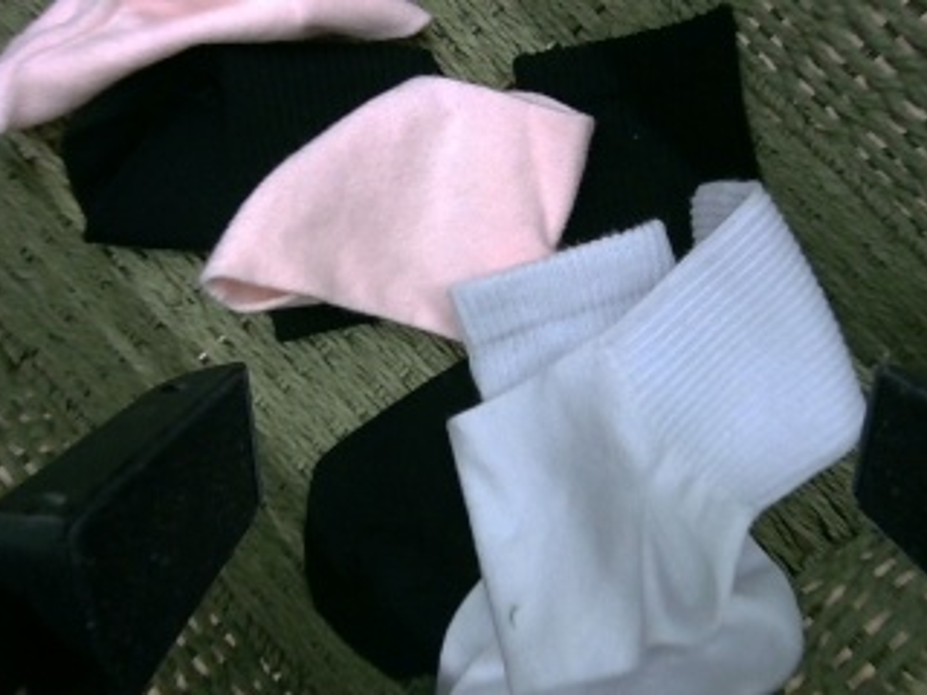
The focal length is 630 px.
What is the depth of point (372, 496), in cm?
20.7
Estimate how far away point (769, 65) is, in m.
0.204
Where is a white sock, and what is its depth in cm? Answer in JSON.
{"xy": [630, 456], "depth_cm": 17.7}
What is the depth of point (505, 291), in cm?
18.7
